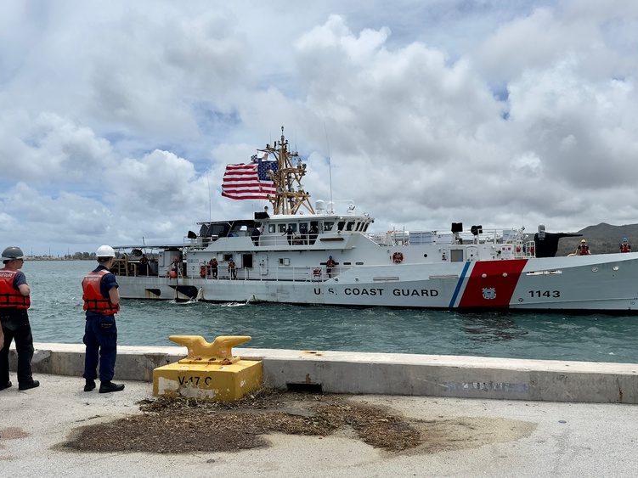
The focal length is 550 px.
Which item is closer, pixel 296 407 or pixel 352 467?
pixel 352 467

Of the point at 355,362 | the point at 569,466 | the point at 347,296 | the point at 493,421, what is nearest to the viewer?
the point at 569,466

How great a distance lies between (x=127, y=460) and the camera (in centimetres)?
340

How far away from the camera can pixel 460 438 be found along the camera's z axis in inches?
145

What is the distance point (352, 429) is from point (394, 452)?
0.55 metres

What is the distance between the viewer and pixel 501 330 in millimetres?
16470

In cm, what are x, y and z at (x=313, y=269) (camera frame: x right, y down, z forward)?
(-24, 130, 2322)

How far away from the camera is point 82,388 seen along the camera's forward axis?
5345 mm

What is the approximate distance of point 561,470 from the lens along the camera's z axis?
310 centimetres

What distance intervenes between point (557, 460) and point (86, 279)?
14.3 ft

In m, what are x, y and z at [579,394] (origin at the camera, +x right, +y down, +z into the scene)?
(2.19, 1.30, 4.51)

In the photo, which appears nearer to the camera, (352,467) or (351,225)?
(352,467)

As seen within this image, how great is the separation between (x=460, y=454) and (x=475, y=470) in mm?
260

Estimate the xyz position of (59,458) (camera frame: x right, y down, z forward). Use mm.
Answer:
(-1616, 1370, 3458)

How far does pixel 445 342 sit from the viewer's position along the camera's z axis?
14733 mm

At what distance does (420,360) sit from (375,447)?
1.61 meters

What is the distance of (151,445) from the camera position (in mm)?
3648

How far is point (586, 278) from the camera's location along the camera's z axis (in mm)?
18788

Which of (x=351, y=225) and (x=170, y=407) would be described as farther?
(x=351, y=225)

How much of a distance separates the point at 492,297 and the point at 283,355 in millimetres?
15678

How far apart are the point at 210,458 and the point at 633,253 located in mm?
18766

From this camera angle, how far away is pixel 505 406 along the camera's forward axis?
14.6 ft

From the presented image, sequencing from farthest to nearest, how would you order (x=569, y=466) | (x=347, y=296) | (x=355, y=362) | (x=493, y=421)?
(x=347, y=296), (x=355, y=362), (x=493, y=421), (x=569, y=466)
